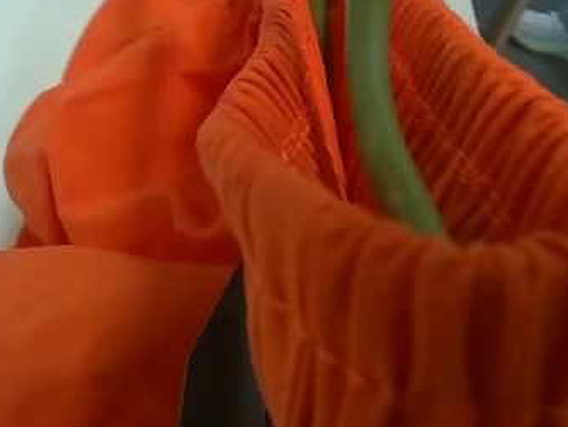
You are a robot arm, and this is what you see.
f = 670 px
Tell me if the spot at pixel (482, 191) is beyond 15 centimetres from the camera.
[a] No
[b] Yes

a

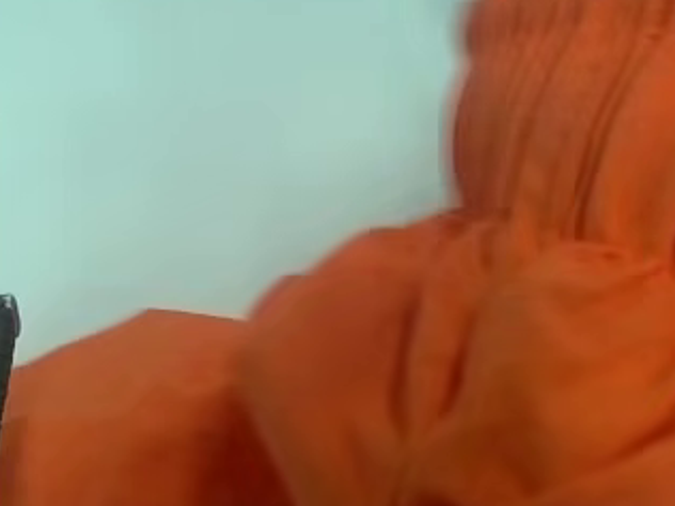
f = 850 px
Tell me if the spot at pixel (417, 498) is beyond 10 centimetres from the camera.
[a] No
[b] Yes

a

